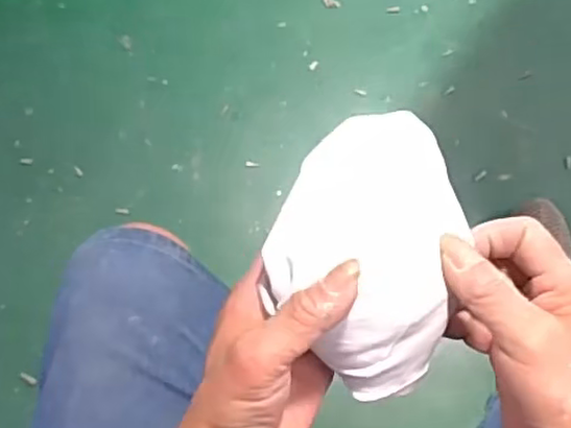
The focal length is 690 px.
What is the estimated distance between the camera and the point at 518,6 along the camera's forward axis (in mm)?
1163

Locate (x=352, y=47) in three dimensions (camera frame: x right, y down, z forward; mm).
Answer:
(113, -281, 1167)

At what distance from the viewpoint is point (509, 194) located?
43.09 inches

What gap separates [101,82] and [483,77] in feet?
2.057

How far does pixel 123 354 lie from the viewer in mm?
463

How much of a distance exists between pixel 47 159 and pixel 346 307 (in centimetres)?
91.9

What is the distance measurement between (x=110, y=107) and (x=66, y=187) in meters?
0.148

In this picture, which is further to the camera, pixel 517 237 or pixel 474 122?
pixel 474 122

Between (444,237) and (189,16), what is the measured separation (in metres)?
0.944

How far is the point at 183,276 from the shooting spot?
1.666 feet

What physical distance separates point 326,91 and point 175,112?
249 mm

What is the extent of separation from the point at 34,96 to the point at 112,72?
133 mm

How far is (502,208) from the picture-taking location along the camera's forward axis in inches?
43.09

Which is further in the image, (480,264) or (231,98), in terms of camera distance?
(231,98)

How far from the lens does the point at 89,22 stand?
1.198 meters

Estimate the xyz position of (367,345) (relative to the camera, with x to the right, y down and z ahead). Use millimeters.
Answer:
(40, 64, 336)

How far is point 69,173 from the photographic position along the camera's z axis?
1.110 m

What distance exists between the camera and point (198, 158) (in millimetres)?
1106

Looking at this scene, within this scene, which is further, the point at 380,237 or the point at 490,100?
the point at 490,100

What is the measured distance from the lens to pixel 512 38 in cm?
113.5

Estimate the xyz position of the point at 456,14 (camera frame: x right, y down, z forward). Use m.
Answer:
(0.290, -0.339, 1.170)
